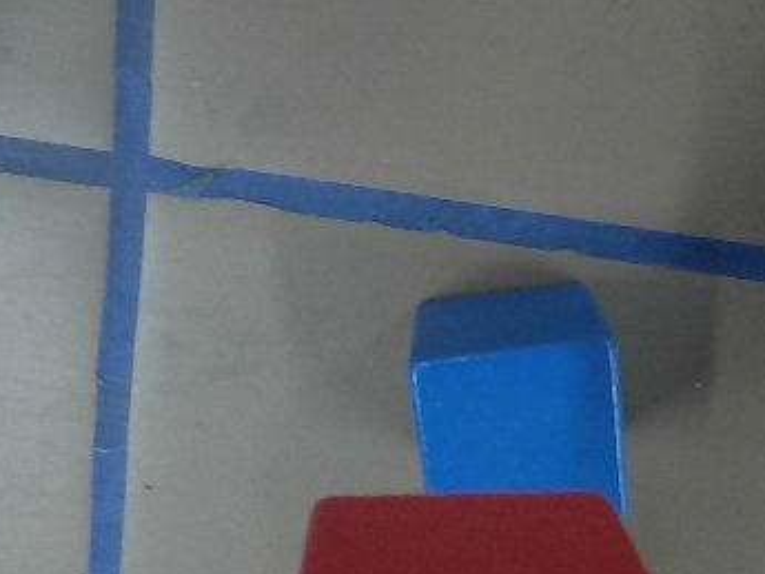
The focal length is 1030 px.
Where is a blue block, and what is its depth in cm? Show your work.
Location: (515, 384)
Endpoints: (415, 411), (618, 398)
Size in the image = sqrt((618 - 415)**2 + (411 - 398)**2) = 203 px
True size ~ 4.8 cm
Distance = focal length * true size / size in the image = 1030 * 4.8 / 203 = 24.4 cm
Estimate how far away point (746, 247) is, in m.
0.279
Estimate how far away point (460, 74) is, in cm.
26.6
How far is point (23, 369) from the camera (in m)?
0.300
